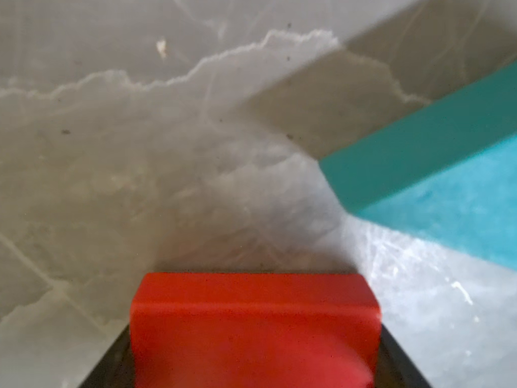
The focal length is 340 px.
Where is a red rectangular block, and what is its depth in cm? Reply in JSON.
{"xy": [245, 344], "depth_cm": 7.8}
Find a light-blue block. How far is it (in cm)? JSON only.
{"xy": [491, 174], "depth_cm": 5.5}
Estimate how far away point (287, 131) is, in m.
0.083
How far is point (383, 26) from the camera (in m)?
0.077
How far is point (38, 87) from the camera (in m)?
0.082
